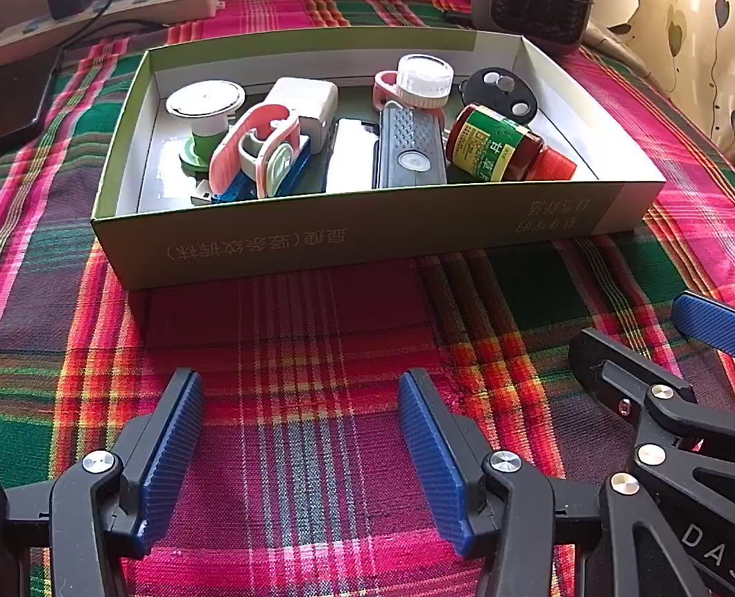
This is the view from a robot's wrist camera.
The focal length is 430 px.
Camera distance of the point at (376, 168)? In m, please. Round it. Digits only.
0.16
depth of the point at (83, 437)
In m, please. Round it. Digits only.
0.10
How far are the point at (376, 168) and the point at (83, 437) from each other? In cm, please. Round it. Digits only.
14
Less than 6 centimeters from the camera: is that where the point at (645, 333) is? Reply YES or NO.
NO
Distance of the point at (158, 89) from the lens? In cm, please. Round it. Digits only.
20
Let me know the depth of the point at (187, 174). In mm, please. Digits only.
174
